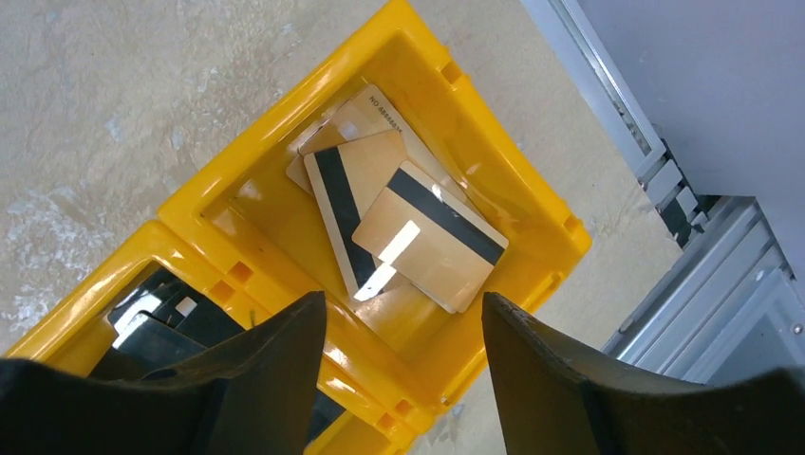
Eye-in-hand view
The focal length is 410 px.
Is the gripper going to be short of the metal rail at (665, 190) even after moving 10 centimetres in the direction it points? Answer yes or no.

Yes.

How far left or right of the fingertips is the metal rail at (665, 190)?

20.7 centimetres to the right.

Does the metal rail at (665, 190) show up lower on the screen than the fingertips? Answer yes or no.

No.

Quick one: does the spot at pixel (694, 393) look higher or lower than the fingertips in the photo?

Lower.

